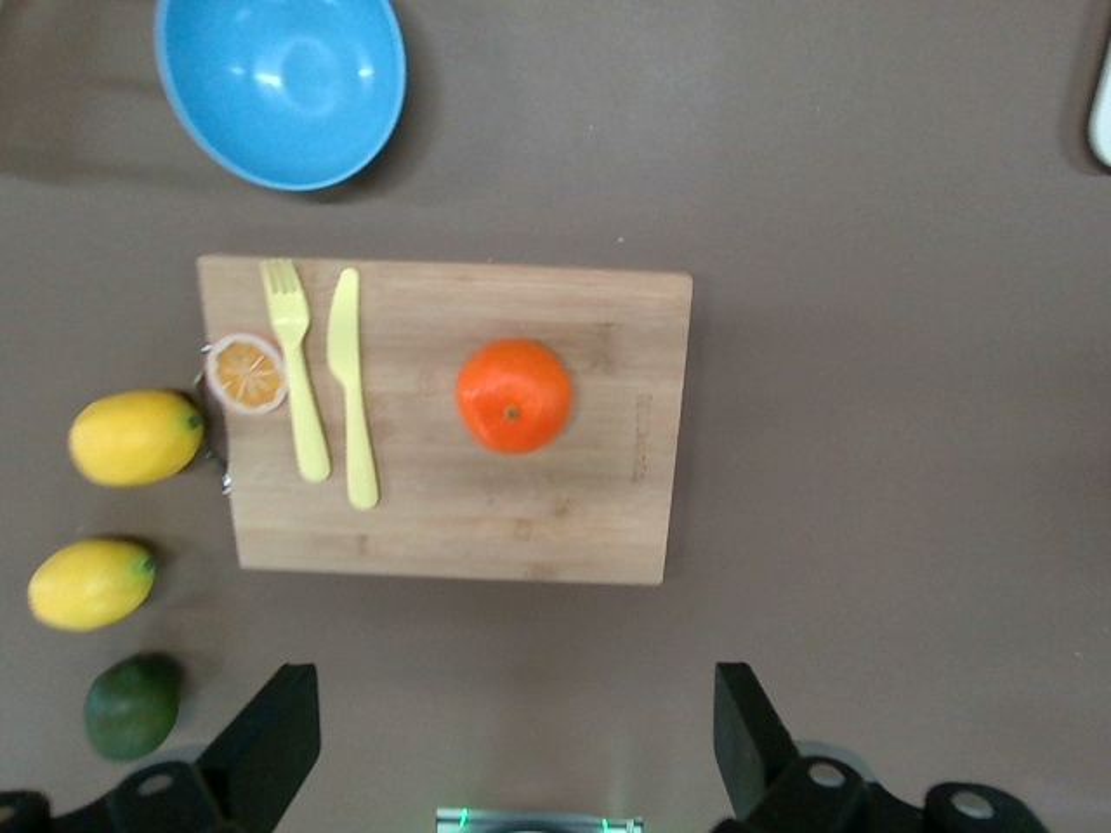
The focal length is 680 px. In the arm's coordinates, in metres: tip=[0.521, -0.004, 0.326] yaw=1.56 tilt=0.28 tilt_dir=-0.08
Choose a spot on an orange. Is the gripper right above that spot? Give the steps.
Orange: pixel (514, 389)
Going straight down, the gripper lands at: (552, 358)
Offset right in the picture ≈ -0.023 m
Offset up in the picture ≈ -0.013 m
Picture right, in the arm's axes = (cos(yaw), sin(yaw)) = (cos(1.56), sin(1.56)) = (0.011, 1.000)
Picture up, in the arm's axes = (-sin(yaw), cos(yaw)) = (-1.000, 0.011)
Move = offset right × picture right + offset up × picture up = -0.023 × (0.011, 1.000) + (-0.013) × (-1.000, 0.011) = (0.013, -0.023) m
New position = tip + move = (0.521, -0.004) + (0.013, -0.023) = (0.534, -0.027) m
Length of the move = √(0.013² + (-0.023)²) = 0.026 m
Lined up (within 0.02 m)? 0.026 ≥ 0.02, so no
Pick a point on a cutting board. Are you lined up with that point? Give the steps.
Cutting board: pixel (577, 511)
Going straight down, the gripper lands at: (552, 358)
Offset right in the picture ≈ 0.015 m
Offset up in the picture ≈ -0.126 m
Picture right, in the arm's axes = (cos(yaw), sin(yaw)) = (cos(1.56), sin(1.56)) = (0.011, 1.000)
Picture up, in the arm's axes = (-sin(yaw), cos(yaw)) = (-1.000, 0.011)
Move = offset right × picture right + offset up × picture up = 0.015 × (0.011, 1.000) + (-0.126) × (-1.000, 0.011) = (0.126, 0.014) m
New position = tip + move = (0.521, -0.004) + (0.126, 0.014) = (0.647, 0.010) m
Length of the move = √(0.126² + 0.014²) = 0.127 m
Lined up (within 0.02 m)? 0.127 ≥ 0.02, so no
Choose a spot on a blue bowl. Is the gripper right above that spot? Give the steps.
Blue bowl: pixel (287, 87)
Going straight down, the gripper lands at: (552, 358)
Offset right in the picture ≈ -0.162 m
Offset up in the picture ≈ 0.165 m
Picture right, in the arm's axes = (cos(yaw), sin(yaw)) = (cos(1.56), sin(1.56)) = (0.011, 1.000)
Picture up, in the arm's axes = (-sin(yaw), cos(yaw)) = (-1.000, 0.011)
Move = offset right × picture right + offset up × picture up = -0.162 × (0.011, 1.000) + 0.165 × (-1.000, 0.011) = (-0.167, -0.160) m
New position = tip + move = (0.521, -0.004) + (-0.167, -0.160) = (0.354, -0.164) m
Length of the move = √((-0.167)² + (-0.160)²) = 0.231 m
Lined up (within 0.02 m)? 0.231 ≥ 0.02, so no
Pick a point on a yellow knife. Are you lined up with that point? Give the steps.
Yellow knife: pixel (344, 363)
Going straight down, the gripper lands at: (552, 358)
Offset right in the picture ≈ -0.144 m
Offset up in the picture ≈ -0.009 m
Picture right, in the arm's axes = (cos(yaw), sin(yaw)) = (cos(1.56), sin(1.56)) = (0.011, 1.000)
Picture up, in the arm's axes = (-sin(yaw), cos(yaw)) = (-1.000, 0.011)
Move = offset right × picture right + offset up × picture up = -0.144 × (0.011, 1.000) + (-0.009) × (-1.000, 0.011) = (0.007, -0.144) m
New position = tip + move = (0.521, -0.004) + (0.007, -0.144) = (0.528, -0.148) m
Length of the move = √(0.007² + (-0.144)²) = 0.144 m
Lined up (within 0.02 m)? 0.144 ≥ 0.02, so no
